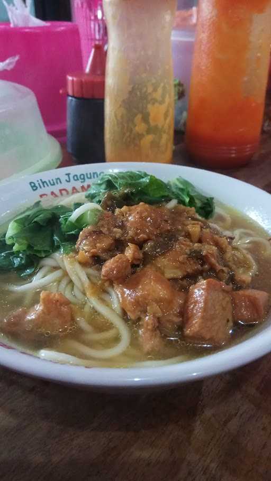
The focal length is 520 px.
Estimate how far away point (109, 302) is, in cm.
34.6
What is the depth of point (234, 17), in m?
0.452
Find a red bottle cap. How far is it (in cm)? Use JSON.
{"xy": [89, 76], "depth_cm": 50.1}
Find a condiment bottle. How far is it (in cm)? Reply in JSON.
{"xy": [87, 110], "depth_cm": 50.9}
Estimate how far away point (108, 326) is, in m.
0.336
